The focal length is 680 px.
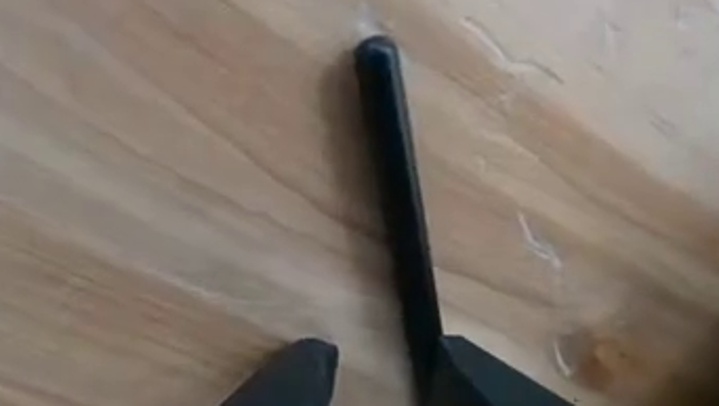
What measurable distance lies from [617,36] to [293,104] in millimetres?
43

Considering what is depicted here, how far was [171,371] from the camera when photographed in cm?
9.2

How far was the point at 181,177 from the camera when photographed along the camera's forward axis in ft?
0.268

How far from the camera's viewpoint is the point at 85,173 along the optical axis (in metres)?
0.078

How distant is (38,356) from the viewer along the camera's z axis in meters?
0.085

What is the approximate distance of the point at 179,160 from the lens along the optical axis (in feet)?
0.265

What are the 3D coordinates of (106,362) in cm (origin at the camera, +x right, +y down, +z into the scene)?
(-3.4, 2.2, 8.9)

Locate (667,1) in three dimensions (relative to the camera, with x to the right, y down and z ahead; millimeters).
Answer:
(39, -26, 91)

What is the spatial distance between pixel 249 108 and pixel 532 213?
44 mm

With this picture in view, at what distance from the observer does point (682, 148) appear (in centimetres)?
10.2

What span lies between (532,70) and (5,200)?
0.067m

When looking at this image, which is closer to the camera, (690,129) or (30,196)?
(30,196)

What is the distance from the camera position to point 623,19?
90mm

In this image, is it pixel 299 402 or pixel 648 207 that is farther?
pixel 648 207

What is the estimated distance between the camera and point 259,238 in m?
0.088

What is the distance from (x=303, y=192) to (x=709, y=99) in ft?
0.194

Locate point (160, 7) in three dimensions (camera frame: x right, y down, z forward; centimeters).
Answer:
(-2.2, -2.1, 7.4)

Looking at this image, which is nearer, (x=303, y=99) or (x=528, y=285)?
(x=303, y=99)

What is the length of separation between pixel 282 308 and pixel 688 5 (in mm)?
67

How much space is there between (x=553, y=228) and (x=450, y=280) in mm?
17

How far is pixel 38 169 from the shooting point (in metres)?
0.076
